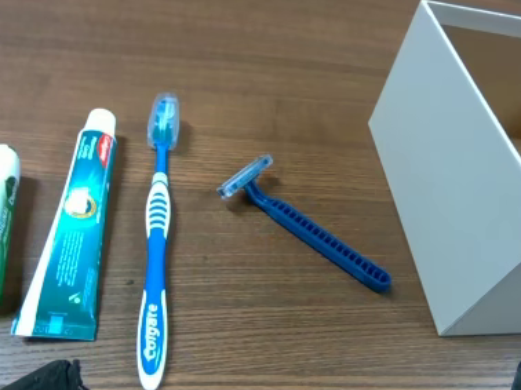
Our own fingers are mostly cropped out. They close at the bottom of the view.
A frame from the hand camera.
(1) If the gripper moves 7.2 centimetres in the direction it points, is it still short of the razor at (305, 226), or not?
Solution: yes
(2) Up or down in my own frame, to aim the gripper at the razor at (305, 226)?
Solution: down
